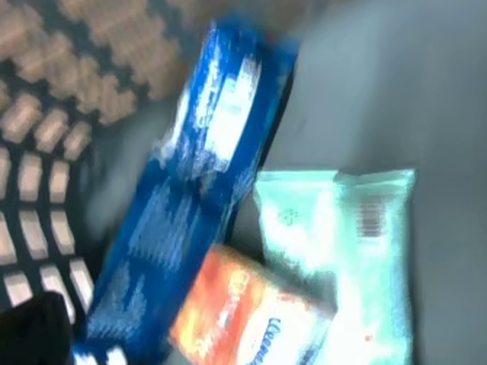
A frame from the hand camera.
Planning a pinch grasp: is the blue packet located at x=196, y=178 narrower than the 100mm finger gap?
yes
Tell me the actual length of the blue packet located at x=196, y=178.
175mm
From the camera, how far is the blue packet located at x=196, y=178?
260mm
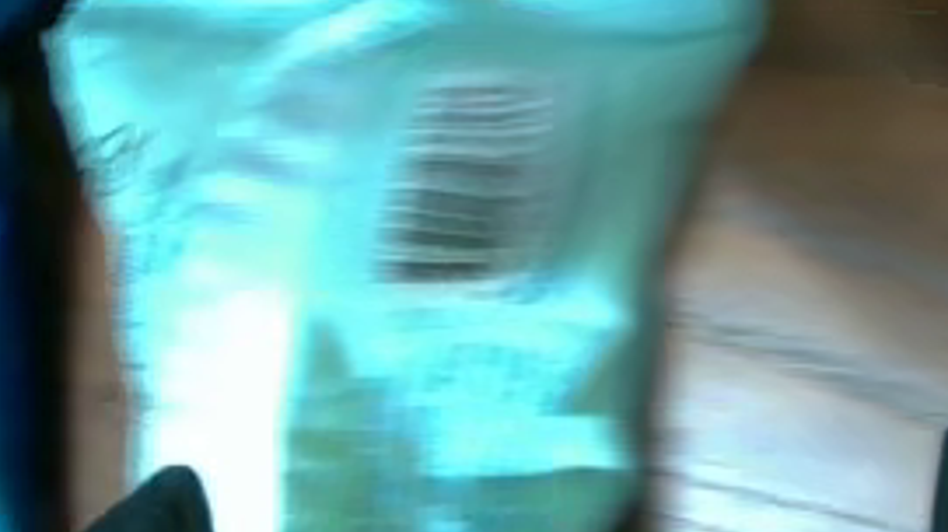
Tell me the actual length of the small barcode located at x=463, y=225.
22mm
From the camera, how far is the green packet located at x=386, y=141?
120mm
